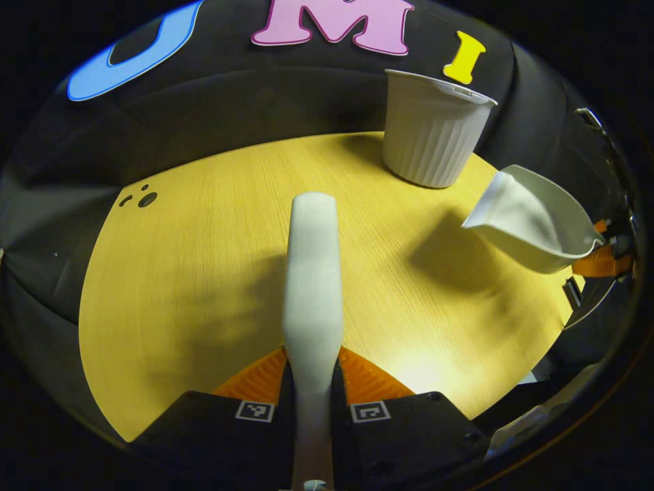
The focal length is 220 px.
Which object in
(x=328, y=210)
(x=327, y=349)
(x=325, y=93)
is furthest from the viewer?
(x=325, y=93)

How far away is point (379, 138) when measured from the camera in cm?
50.5

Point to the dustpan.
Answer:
[528,218]

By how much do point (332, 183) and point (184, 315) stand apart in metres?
0.328

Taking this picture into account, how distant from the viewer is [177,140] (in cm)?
32.7

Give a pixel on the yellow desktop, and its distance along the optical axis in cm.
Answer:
[195, 286], 23.5 cm

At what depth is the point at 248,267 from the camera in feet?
0.849

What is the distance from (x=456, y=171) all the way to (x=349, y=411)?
425 millimetres

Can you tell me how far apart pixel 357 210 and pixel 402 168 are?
14.6cm

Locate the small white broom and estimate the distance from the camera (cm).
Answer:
[314,273], 11.3 cm

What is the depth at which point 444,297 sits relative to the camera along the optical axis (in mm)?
243

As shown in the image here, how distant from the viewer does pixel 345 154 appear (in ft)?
1.438

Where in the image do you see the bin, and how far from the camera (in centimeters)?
(430, 129), 26.8 centimeters

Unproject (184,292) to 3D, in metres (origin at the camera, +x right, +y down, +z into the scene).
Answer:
(-0.180, 0.067, 0.228)

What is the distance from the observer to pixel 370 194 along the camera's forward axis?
35.7cm

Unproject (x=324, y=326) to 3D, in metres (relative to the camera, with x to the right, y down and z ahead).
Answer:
(-0.001, 0.044, 0.098)

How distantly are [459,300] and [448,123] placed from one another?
0.946 ft

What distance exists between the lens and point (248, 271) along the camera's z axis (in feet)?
0.838

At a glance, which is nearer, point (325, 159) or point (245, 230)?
point (245, 230)

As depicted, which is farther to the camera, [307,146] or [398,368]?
[307,146]

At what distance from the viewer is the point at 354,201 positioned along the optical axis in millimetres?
344
